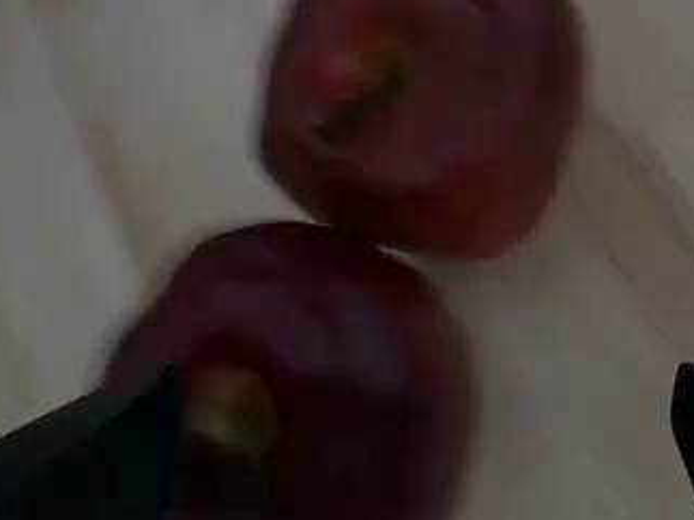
- whether the spot at (44, 54) is farther from the viewer than the spot at (428, 381)
- Yes.
- Determine whether the spot at (439, 276) is positioned at a distance of less than 300 mm from the camera.
- Yes.
- Distance, the spot at (439, 276) to the spot at (377, 84)?
- 73 mm.
- From where this photo was taken, how far away is the spot at (89, 233)?
- 223 mm.
